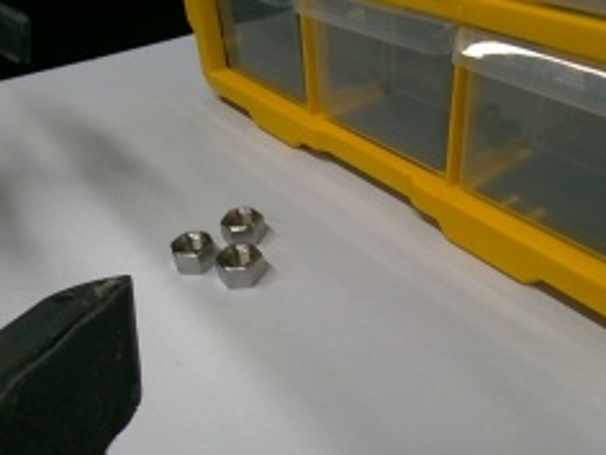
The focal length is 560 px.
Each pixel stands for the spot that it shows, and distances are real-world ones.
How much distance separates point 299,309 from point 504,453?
110 mm

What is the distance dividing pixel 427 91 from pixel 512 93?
5.2 centimetres

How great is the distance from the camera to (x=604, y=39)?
7.37 inches

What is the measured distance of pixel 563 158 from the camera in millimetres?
225

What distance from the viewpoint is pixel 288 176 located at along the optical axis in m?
0.358

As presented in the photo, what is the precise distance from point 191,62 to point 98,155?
0.185 meters

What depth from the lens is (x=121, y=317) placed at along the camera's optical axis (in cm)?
7.8

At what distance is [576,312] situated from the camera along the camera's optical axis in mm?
238

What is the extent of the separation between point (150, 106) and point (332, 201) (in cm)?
21.6

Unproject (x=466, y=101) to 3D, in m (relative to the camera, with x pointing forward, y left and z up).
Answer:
(0.257, -0.076, 0.059)

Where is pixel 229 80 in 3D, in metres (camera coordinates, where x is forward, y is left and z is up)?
(0.435, 0.054, 0.111)

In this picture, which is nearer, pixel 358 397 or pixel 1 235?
pixel 358 397

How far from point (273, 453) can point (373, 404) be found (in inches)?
1.64

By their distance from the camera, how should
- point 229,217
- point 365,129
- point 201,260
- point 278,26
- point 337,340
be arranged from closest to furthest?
point 337,340 → point 201,260 → point 229,217 → point 365,129 → point 278,26

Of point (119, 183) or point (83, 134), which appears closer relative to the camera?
point (119, 183)

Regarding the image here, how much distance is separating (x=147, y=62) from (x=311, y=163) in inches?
10.83

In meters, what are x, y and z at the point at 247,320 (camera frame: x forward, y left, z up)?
(0.257, 0.025, -0.042)

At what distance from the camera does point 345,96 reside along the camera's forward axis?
337 millimetres

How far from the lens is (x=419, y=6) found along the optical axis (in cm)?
25.3

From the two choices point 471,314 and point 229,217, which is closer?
point 471,314

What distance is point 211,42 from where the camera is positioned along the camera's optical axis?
0.445m

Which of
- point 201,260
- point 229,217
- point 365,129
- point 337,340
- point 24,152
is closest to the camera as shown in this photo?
point 337,340

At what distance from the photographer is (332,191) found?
0.338 metres
